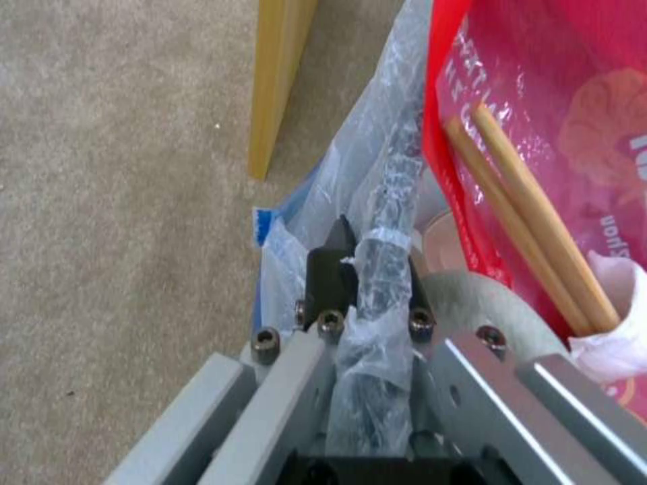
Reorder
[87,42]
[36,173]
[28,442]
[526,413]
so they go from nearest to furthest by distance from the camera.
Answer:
[526,413] < [28,442] < [36,173] < [87,42]

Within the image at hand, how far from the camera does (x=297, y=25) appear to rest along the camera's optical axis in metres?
0.408

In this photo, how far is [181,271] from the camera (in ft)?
1.244

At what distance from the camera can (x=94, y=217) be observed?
377 millimetres

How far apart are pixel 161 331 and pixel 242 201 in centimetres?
15.1

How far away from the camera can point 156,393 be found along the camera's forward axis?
1.090 feet

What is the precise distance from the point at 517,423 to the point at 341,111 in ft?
1.644

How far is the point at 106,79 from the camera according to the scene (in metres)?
0.446

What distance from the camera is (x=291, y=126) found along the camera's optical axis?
0.491 meters

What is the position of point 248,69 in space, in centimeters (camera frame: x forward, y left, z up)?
(51.0, 11.6, 20.3)

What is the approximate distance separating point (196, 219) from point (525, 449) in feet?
1.299

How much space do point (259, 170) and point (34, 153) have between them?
0.264 meters

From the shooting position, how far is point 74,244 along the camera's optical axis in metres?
0.363

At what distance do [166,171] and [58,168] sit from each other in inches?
4.69

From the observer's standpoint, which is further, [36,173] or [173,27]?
[173,27]

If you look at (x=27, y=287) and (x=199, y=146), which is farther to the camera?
(x=199, y=146)

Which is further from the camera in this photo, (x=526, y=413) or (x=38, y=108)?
(x=38, y=108)

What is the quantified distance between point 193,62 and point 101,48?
12.3 cm

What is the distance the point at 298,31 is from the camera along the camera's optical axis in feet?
1.390

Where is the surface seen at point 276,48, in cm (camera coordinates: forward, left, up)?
(31.0, 4.4, 13.8)

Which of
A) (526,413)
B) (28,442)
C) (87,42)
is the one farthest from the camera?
(87,42)

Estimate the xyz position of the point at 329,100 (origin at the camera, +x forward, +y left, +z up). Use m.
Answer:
(0.531, -0.011, 0.173)

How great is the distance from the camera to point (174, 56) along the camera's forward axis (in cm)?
48.9
